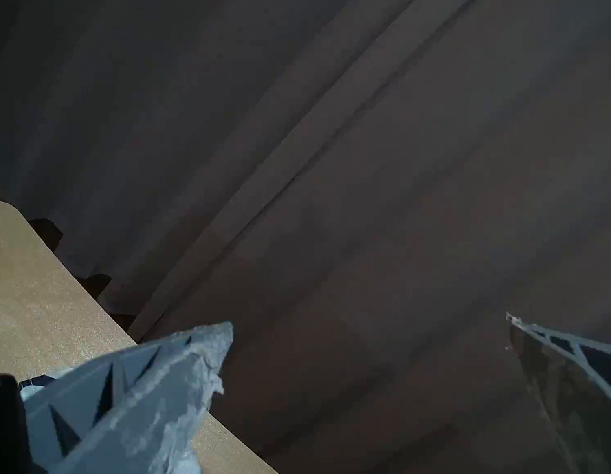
What's the straight distance from the spot at (x=520, y=119) over to the spot at (x=401, y=432) (inches)?

Approximately 30.0 inches.

Depth reading at the spot at (x=527, y=28) (inches)?

Approximately 22.2 inches.

Which one is farther, camera-wise: the spot at (x=400, y=15) or the spot at (x=460, y=228)?

The spot at (x=460, y=228).

Quick one: depth of the spot at (x=209, y=220) (inches)?

Approximately 34.9 inches.

Give me the depth of the spot at (x=74, y=271). (in inches)

Approximately 43.5 inches.

The spot at (x=401, y=432) is less than 15 inches from camera, true?

No.

